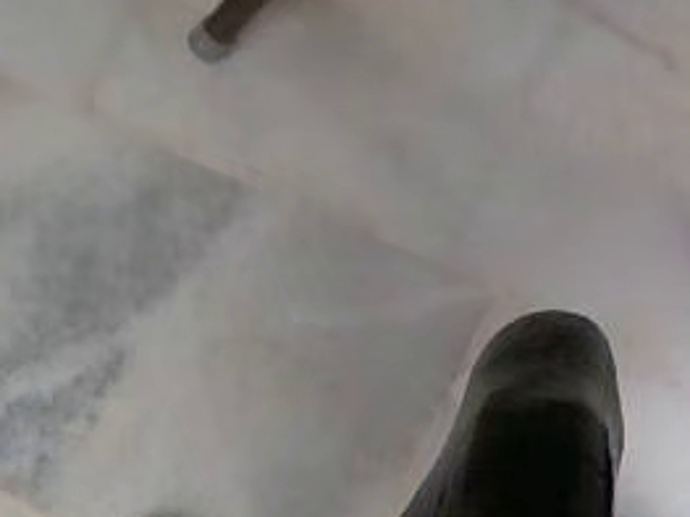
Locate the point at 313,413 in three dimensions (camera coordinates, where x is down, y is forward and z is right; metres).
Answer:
(0.100, 0.692, -0.018)

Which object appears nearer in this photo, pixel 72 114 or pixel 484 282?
pixel 484 282

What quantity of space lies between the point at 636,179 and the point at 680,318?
0.095 m

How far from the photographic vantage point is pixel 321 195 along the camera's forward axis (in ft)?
2.359

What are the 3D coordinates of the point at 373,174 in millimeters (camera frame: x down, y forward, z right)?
(-55, 712, 21)

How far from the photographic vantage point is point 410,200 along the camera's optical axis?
0.702 m

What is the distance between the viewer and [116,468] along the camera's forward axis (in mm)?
721

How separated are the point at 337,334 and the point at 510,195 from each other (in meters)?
0.144

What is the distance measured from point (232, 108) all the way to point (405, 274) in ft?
0.556

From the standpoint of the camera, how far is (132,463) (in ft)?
2.358

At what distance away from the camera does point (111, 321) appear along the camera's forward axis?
742mm

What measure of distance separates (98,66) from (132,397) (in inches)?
9.30

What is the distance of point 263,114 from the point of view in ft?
2.431

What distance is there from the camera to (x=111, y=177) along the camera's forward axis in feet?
2.502

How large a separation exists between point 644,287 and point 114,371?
0.353 meters

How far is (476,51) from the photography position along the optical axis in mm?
710

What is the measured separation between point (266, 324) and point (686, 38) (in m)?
0.334

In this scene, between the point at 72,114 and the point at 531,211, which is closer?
the point at 531,211

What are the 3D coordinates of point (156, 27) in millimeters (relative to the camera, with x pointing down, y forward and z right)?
(-162, 780, -129)

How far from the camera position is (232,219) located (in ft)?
2.402
